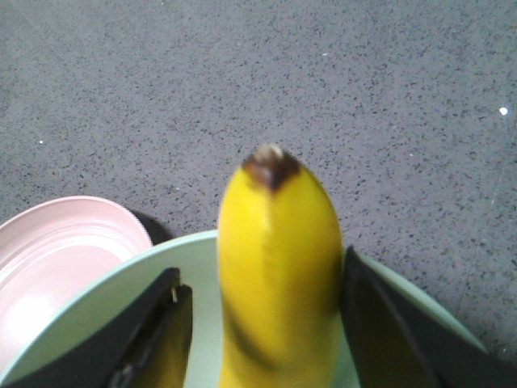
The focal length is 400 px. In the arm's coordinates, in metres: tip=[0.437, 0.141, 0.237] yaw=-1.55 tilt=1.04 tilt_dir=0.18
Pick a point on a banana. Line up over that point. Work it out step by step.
Banana: at (279, 267)
Where the gripper would land: (266, 293)
Offset right in the image ≈ 0.006 m
Offset up in the image ≈ 0.002 m
Image right, in the arm's axes = (cos(yaw), sin(yaw)) = (cos(-1.55), sin(-1.55)) = (0.021, -1.000)
Image up, in the arm's axes = (-sin(yaw), cos(yaw)) = (1.000, 0.021)
Move = offset right × image right + offset up × image up = 0.006 × (0.021, -1.000) + 0.002 × (1.000, 0.021) = (0.002, -0.006) m
Goal = tip + move = (0.437, 0.141) + (0.002, -0.006) = (0.439, 0.135) m
Distance to move = √(0.002² + (-0.006)²) = 0.006 m
Lined up to begin with (within 0.02 m)? 0.006 < 0.02, so yes
